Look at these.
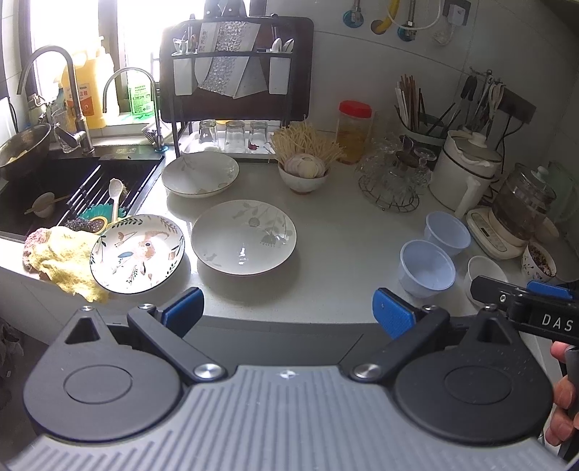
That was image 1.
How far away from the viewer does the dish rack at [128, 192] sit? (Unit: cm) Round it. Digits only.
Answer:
71
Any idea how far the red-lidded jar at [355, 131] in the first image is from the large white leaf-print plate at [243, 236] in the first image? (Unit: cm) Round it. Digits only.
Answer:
44
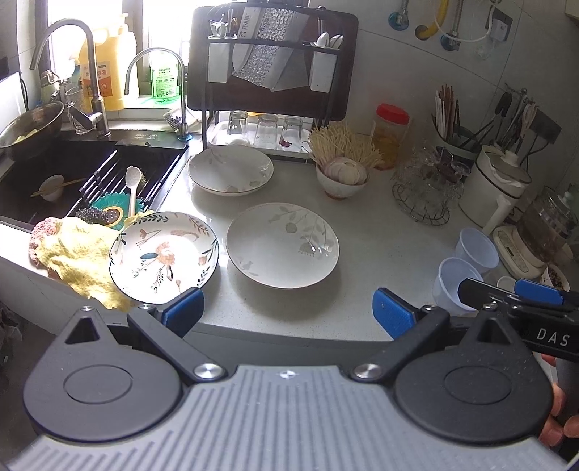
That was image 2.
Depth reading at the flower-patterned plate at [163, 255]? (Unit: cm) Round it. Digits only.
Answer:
42
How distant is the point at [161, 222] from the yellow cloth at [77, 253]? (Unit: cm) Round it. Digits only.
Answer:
17
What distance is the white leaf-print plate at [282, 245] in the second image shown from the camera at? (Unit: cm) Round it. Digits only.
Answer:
47
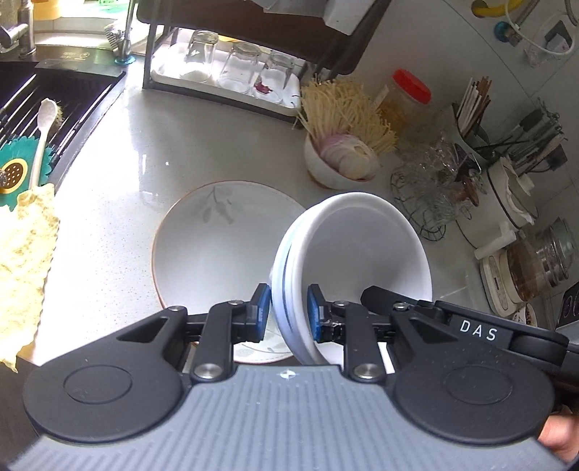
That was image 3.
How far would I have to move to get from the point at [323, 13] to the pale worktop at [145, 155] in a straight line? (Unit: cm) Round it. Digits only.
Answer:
33
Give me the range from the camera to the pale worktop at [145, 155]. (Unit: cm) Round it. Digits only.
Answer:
31
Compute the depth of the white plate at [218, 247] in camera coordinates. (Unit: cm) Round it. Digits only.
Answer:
29
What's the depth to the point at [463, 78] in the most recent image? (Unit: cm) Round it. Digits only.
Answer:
47
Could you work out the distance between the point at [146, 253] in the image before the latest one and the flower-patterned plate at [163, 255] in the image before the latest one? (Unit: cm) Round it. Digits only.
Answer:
3
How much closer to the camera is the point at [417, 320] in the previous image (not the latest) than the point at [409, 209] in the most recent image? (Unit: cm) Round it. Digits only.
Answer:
39
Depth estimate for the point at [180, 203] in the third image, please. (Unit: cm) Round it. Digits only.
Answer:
25
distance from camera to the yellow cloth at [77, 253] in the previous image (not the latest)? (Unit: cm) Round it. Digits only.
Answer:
37
